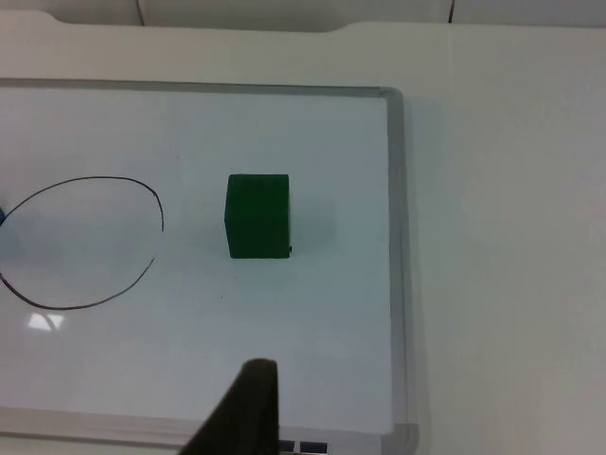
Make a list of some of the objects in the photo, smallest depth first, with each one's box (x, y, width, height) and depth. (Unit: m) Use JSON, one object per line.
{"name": "whiteboard", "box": [0, 87, 392, 346], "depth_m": 0.421}
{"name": "green cube", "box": [224, 174, 67, 85], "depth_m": 0.432}

